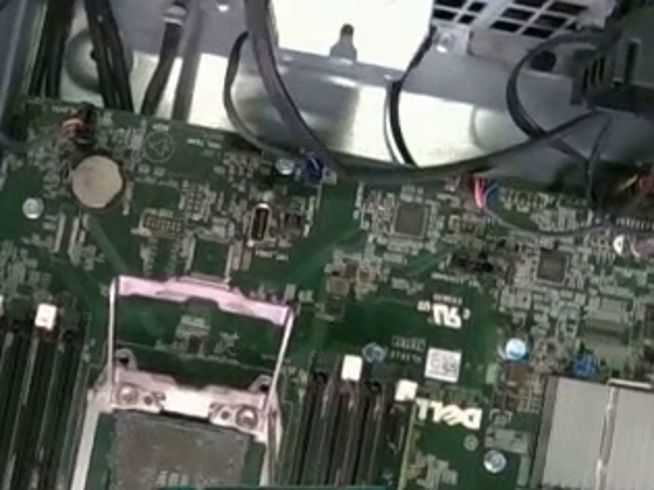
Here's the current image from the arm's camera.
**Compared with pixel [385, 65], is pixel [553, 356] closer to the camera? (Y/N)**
N.

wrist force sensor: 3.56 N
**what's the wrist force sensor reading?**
the wrist force sensor reads 3.56 N.

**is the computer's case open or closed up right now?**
open, insides exposed

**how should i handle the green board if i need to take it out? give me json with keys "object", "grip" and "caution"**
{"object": "green circuit board", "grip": "hold it by the edges", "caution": "cut the power, ground yourself against static and unplug the cables first"}

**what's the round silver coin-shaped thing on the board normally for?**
it's a coin cell battery that keeps the clock and settings alive when the power is off.

